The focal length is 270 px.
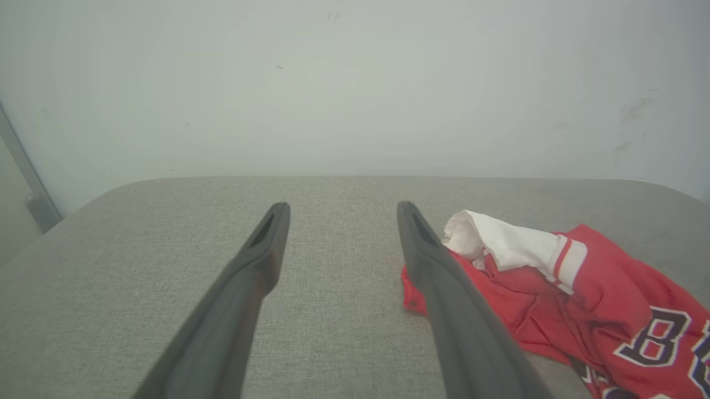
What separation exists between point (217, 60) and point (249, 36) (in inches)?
3.16

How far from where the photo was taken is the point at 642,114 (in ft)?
2.036

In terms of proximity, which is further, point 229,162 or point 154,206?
point 229,162

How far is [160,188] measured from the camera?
16.68 inches

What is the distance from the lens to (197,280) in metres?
0.255

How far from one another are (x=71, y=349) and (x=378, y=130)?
0.556 meters

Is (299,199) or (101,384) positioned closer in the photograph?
(101,384)

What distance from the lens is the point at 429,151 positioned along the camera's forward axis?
636mm

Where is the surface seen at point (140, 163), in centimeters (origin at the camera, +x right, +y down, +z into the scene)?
(-48.4, -6.1, 61.1)

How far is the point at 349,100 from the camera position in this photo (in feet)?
1.871

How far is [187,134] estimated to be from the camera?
0.585 m

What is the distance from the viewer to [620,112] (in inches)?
24.18

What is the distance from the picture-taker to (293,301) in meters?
0.238

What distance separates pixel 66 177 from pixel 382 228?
2.546 feet

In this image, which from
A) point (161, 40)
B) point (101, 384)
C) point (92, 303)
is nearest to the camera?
point (101, 384)

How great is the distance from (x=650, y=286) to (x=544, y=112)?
0.537 meters

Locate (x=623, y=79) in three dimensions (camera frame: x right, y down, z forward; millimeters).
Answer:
(612, -250, 579)

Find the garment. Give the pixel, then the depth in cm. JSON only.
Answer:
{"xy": [561, 293], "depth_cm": 20.4}
